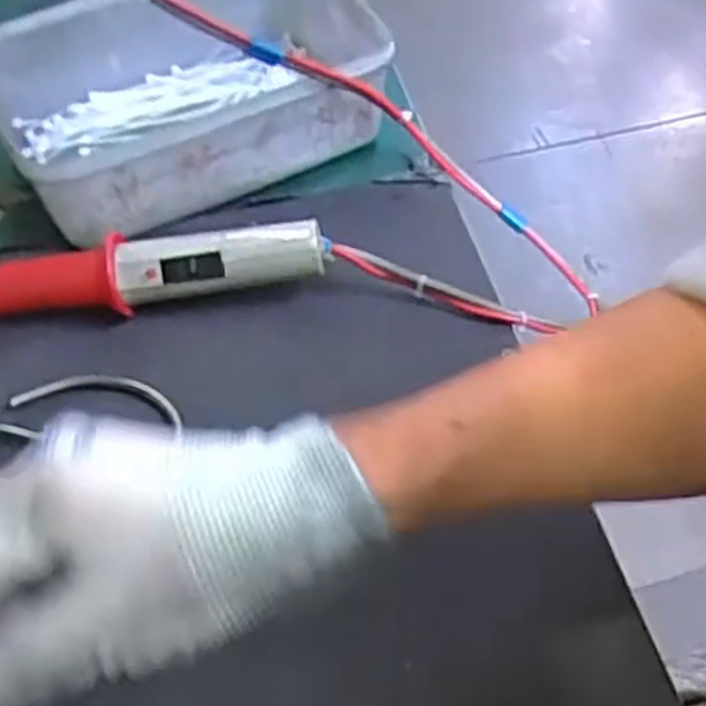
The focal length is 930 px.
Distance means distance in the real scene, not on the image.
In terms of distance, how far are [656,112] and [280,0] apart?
1.604m

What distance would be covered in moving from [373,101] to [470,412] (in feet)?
0.998

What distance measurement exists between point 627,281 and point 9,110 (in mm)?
1365

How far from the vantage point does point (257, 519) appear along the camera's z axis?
0.279 m

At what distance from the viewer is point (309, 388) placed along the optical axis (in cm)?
51.8

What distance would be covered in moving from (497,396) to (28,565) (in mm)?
156

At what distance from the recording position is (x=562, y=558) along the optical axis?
15.21 inches

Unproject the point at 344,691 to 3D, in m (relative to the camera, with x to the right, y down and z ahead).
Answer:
(-0.004, 0.135, 0.370)

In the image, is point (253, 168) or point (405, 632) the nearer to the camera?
point (405, 632)

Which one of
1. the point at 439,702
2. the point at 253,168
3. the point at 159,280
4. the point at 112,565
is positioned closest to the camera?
the point at 112,565

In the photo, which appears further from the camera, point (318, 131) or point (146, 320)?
point (318, 131)

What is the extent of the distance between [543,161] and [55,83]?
147.1 centimetres

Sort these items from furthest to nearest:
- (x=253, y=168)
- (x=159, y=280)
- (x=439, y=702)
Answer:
(x=253, y=168) → (x=159, y=280) → (x=439, y=702)

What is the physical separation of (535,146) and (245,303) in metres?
1.601

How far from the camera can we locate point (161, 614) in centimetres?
26.8

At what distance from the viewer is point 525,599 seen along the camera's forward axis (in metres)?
0.382

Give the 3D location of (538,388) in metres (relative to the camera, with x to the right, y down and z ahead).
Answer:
(0.064, 0.012, 0.319)

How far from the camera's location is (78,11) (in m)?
0.601

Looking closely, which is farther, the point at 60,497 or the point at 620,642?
the point at 620,642

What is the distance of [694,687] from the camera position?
431mm

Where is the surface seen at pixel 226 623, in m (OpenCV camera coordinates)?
(-0.037, 0.079, 0.273)

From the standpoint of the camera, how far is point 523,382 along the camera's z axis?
0.321 metres

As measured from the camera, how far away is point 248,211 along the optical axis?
0.567 meters
